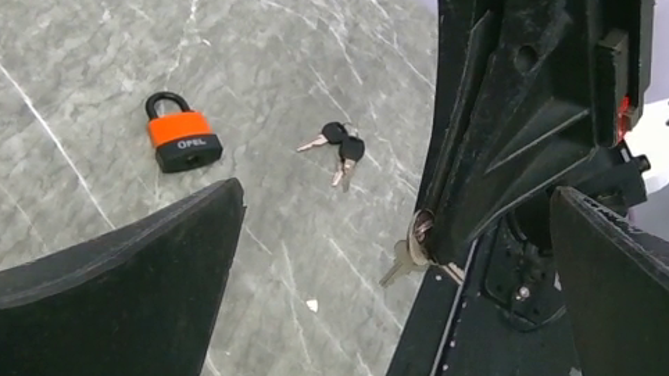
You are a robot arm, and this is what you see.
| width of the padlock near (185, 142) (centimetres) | 4 |
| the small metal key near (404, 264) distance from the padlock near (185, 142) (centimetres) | 27 |
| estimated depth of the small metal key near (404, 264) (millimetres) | 202 |
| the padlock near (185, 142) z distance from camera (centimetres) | 41 |
